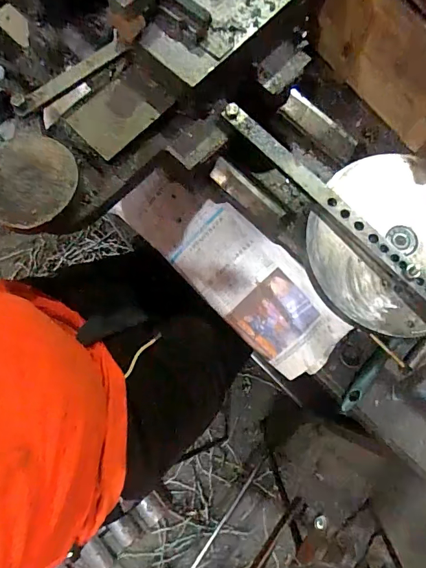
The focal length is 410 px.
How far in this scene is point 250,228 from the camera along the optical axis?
1.761 ft

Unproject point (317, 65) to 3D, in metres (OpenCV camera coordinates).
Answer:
(0.150, -0.313, 0.591)

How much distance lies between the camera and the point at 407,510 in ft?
4.021

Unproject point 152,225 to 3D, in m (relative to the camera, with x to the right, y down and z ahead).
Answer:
(-0.087, -0.084, 0.589)

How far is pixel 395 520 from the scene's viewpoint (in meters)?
1.219

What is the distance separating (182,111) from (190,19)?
0.085 m

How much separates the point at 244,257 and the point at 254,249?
0.052ft

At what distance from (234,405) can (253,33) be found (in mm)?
1005

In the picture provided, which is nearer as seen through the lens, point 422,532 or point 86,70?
point 86,70

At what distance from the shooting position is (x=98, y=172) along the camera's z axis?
0.445 metres

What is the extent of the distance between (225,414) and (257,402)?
10.4cm

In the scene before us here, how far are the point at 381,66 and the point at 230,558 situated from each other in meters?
1.187

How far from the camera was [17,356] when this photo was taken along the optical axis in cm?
31.3

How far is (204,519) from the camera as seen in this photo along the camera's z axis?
3.739ft

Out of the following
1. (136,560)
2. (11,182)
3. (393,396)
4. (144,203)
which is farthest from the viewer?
(136,560)

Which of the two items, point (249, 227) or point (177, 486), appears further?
point (177, 486)

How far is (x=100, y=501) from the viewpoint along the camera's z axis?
0.477m

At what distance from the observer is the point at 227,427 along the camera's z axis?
1.211 meters

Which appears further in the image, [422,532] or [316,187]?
[422,532]

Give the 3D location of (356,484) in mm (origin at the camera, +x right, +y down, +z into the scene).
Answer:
(401, 562, 1153)

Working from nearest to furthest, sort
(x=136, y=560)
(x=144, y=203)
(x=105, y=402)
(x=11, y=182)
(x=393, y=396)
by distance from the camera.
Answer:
1. (x=11, y=182)
2. (x=105, y=402)
3. (x=393, y=396)
4. (x=144, y=203)
5. (x=136, y=560)

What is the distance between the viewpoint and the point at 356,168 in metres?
0.434

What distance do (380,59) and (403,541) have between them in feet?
4.222
